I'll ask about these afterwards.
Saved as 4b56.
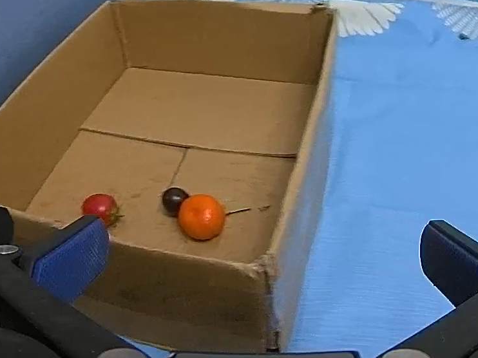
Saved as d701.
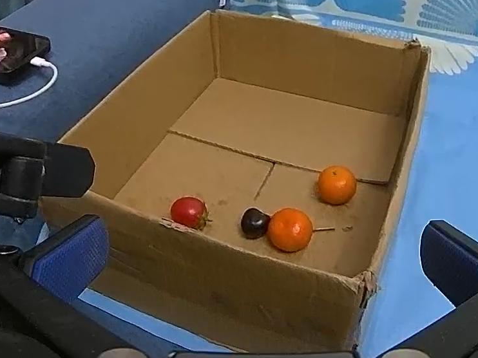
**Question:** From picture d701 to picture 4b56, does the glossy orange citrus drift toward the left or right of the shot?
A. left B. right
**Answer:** A.

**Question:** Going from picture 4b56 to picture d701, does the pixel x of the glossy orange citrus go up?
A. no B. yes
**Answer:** B.

